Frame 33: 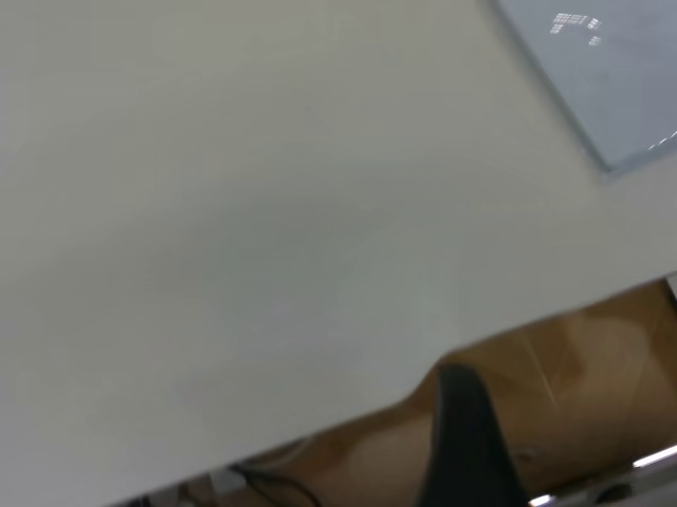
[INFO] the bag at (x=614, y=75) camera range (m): 0.560
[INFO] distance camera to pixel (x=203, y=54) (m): 0.573
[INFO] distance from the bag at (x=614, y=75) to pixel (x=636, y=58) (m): 0.027
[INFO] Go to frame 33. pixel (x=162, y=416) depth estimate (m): 0.472
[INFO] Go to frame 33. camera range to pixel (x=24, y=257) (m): 0.512
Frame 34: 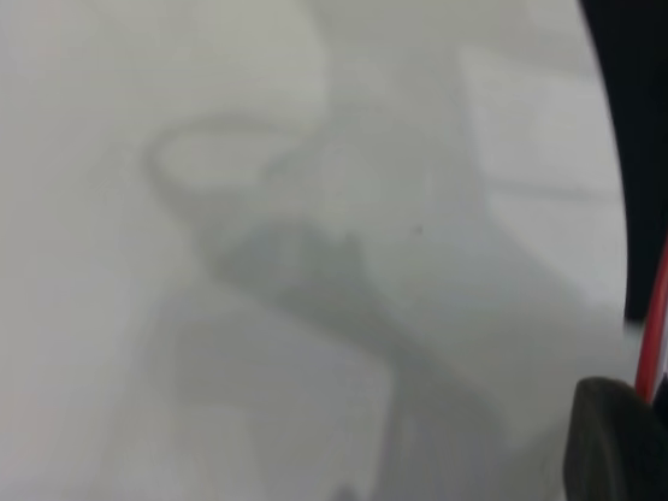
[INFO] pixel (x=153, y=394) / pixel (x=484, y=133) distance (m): 0.169
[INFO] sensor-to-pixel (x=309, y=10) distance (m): 0.330
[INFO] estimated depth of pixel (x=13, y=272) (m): 0.253
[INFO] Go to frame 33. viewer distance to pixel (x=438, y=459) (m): 0.092
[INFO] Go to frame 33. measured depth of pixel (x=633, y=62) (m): 0.563
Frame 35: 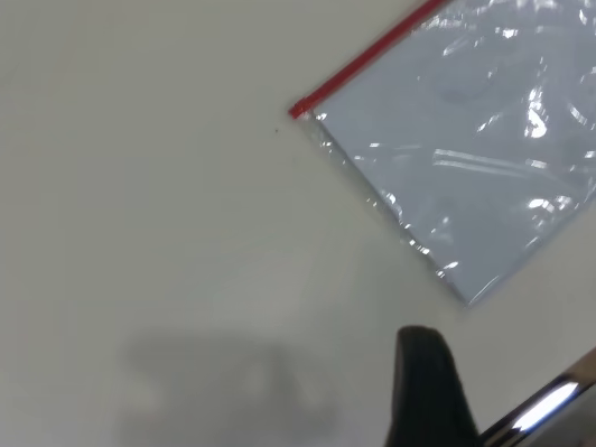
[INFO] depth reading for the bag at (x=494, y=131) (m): 0.616
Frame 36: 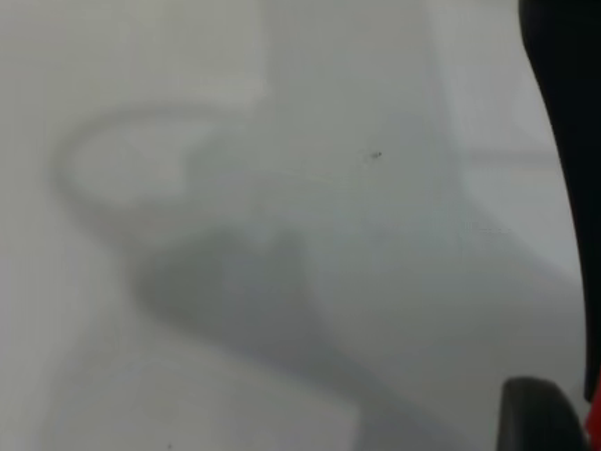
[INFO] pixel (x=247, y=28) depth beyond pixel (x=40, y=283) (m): 0.050
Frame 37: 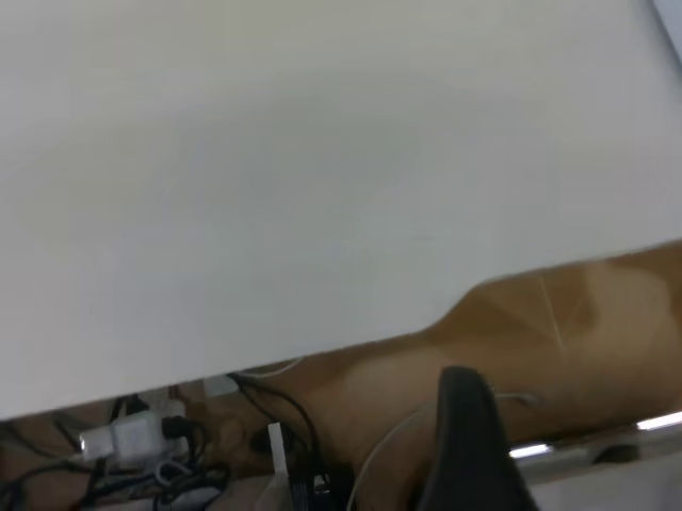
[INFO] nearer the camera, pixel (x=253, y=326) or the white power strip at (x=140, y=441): pixel (x=253, y=326)
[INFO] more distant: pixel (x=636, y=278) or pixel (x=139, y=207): pixel (x=636, y=278)
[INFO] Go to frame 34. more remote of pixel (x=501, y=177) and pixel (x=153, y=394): pixel (x=501, y=177)
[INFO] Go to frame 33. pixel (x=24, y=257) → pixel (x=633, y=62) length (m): 0.528
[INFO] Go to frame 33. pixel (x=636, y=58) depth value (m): 0.565
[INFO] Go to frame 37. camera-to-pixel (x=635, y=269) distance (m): 1.461
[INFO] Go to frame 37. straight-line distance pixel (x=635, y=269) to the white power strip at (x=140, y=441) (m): 1.091
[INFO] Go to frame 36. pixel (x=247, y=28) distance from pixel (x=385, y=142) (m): 0.065
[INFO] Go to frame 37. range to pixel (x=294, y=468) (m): 1.278
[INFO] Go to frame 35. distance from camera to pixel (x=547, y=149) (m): 0.619
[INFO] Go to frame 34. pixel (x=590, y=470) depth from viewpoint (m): 0.117
